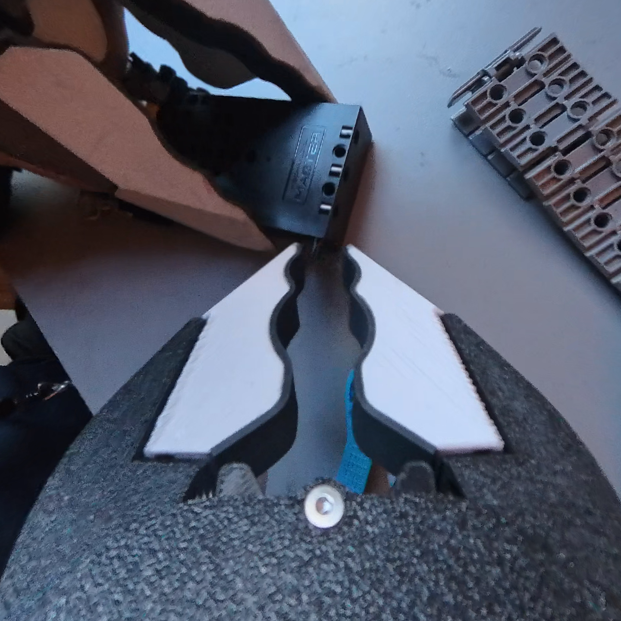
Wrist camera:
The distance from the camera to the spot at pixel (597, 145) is 11.2 centimeters.
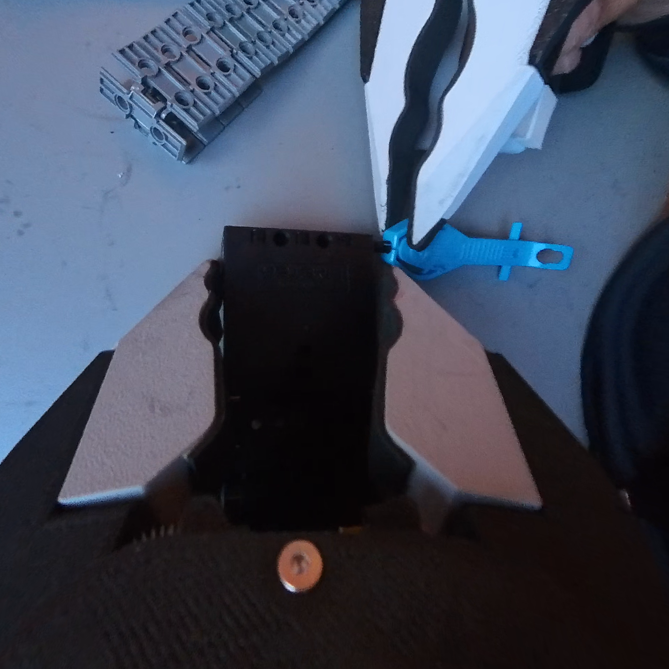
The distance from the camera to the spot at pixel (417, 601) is 5.1 centimeters.
